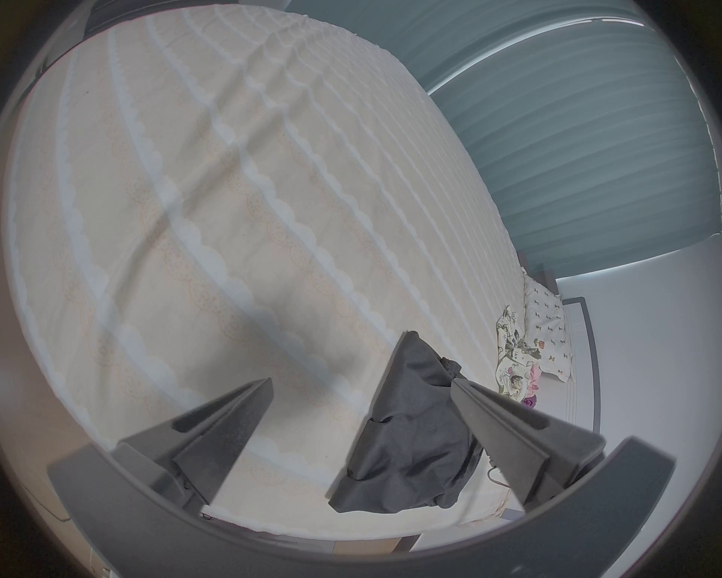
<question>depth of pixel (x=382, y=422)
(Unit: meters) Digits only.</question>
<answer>0.171</answer>
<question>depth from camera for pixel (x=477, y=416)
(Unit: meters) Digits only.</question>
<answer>0.064</answer>
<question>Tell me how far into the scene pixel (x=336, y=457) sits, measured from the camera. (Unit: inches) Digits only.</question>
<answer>5.6</answer>
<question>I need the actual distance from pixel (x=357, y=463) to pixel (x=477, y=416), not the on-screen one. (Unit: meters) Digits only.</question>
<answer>0.145</answer>
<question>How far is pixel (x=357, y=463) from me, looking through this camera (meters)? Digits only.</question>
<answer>0.144</answer>
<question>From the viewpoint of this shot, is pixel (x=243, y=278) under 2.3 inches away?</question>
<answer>No.</answer>
